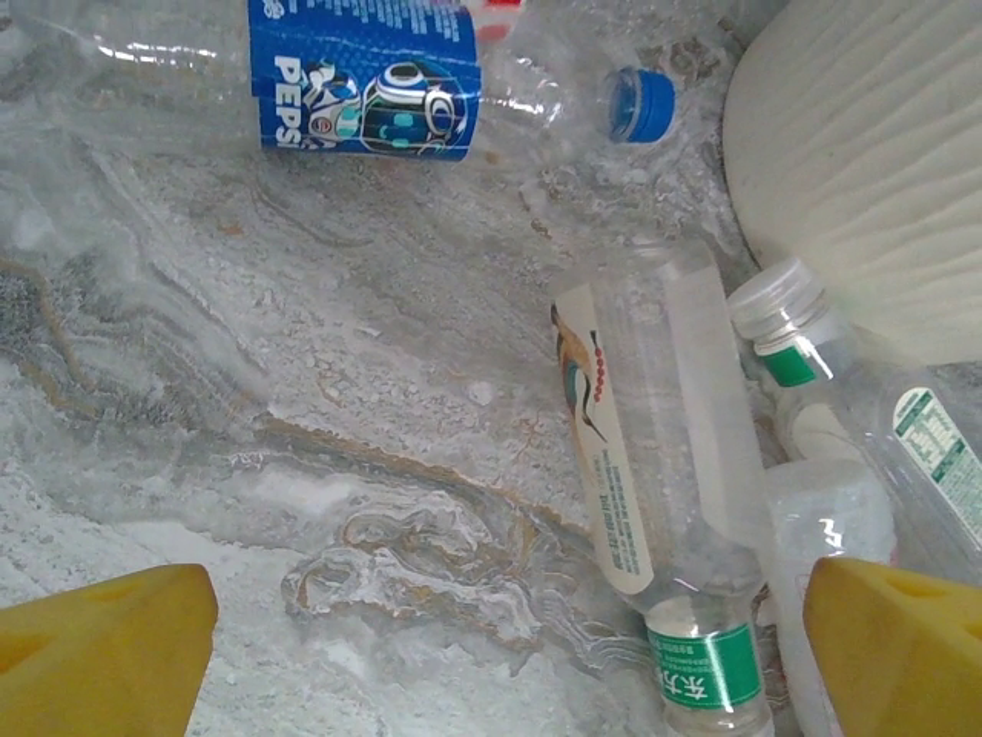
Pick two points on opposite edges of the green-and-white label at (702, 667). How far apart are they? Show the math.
Real size ≈ 3.5 cm
Edge pixels: (660, 670), (755, 665)
Apparent size = sqrt((755 - 660)^2 + (670 - 665)^2) = 95 px
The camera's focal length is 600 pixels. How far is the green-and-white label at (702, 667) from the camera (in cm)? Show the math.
Distance from the camera = focal length * real size / apparent size = 600 * 3.5 / 95 = 22.1 cm
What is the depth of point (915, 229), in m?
0.23
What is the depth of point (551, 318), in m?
0.25
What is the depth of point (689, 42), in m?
0.33
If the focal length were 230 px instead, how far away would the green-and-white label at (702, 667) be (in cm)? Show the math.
Distance from the camera = focal length * real size / apparent size = 230 * 3.5 / 95 = 8.5 cm
